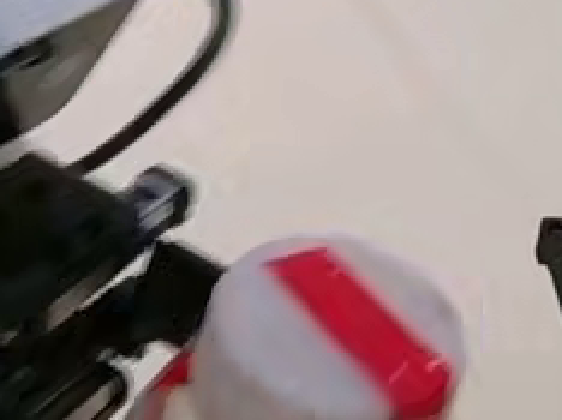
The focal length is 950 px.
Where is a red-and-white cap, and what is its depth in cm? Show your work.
Location: (330, 354)
Edge pixels: (203, 326), (446, 417)
Apparent size = sqrt((446 - 203)^2 + (417 - 326)^2) = 259 px
True size: about 3.5 cm
Distance = focal length * true size / apparent size = 950 * 3.5 / 259 = 12.8 cm
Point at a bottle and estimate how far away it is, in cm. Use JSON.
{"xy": [299, 418], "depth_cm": 12.4}
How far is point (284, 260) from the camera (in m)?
0.142
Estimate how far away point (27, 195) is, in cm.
19.2
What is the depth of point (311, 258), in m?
0.143
